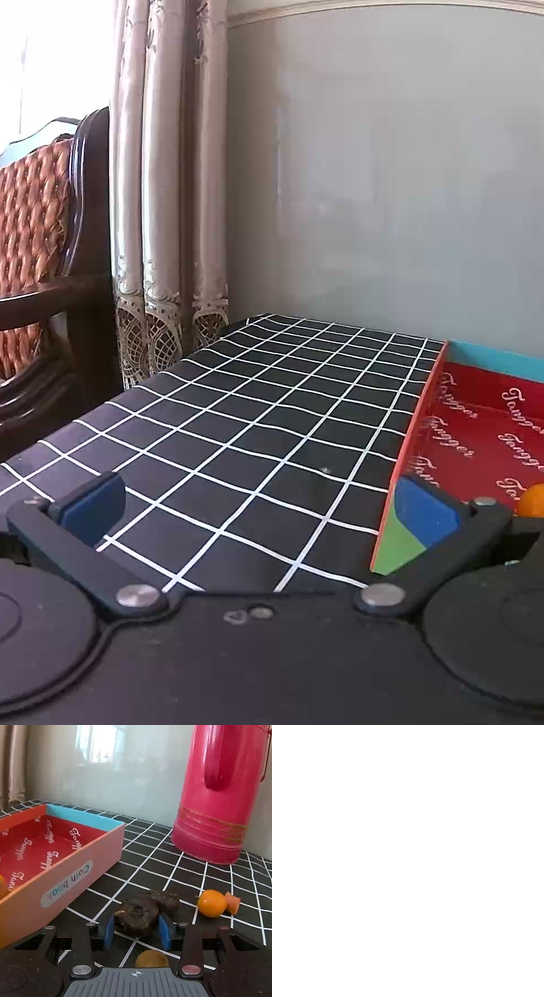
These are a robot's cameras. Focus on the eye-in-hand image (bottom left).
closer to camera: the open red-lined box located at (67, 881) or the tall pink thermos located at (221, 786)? The open red-lined box
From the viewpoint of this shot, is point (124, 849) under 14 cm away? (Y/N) N
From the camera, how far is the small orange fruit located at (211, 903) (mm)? 181 mm
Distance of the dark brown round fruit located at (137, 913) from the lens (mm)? 138 mm
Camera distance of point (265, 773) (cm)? 28.7 cm
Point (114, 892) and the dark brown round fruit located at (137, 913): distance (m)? 0.079 m
